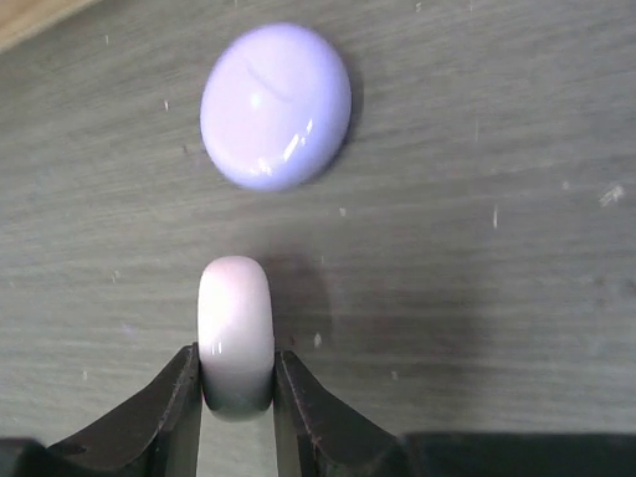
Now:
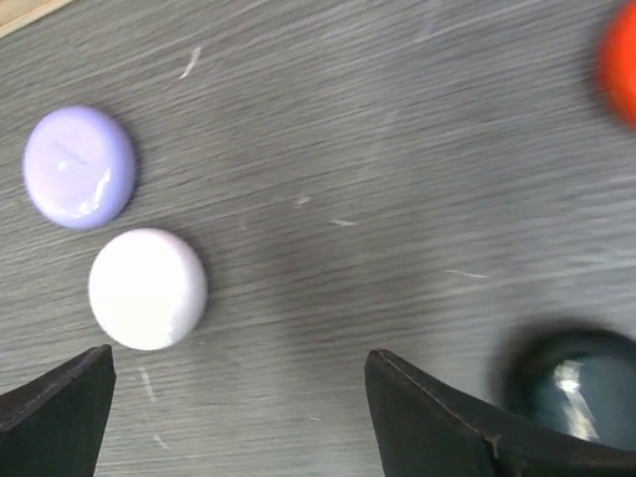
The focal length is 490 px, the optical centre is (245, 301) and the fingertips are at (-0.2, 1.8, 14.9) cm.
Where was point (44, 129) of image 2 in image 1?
[239, 53]
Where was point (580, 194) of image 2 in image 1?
out of view
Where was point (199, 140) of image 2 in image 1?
[450, 86]
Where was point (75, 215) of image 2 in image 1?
[253, 172]
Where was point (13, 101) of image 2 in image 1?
[203, 21]
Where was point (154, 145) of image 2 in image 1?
[381, 90]
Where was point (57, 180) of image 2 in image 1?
[245, 121]
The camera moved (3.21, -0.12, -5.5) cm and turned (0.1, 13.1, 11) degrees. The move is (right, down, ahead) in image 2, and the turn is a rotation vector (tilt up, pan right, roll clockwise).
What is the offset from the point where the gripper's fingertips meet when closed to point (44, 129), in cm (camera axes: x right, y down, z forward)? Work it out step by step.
Match in image 1: (239, 53)
Lens distortion: small
Corrected for the turn = (239, 53) rotated by (-0.1, -13.1, -11) degrees = (75, 61)
Parallax in y = 61 - 129 = -68 px
Pixels from centre = 61 - 301 = -240 px
Depth = (focal length · move down - pixels from centre · move ahead) / parallax = (490 · (-0.12) - (-240) · (-5.5)) / (-68) = (-58.8 - 1320) / (-68) = -1378.8 / (-68) = 20.3 cm
Right of the camera = (x - centre x) · depth / focal length = (44 - 245) · 20.3 / 490 = -8.3 cm
Down from the camera = (y - centre y) · depth / focal length = (129 - 301) · 20.3 / 490 = -7.1 cm
Offset = (right, down, depth) - fingertips = (-8.3, -7.1, 20.3) - (-0.2, 1.8, 14.9) = (-8.1, -8.9, 5.4) cm
Between the fingers? no
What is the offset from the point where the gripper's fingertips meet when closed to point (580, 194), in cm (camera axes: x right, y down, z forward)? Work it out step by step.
Match in image 1: out of view, so can't triangulate
Estimated depth ≈ 16.0 cm
Right of the camera ≈ 11.1 cm
Down from the camera ≈ -3.5 cm
Offset = (right, down, depth) - fingertips = (11.1, -3.5, 16.0) - (-0.2, 1.8, 14.9) = (11.3, -5.3, 1.1) cm
Between the fingers? no
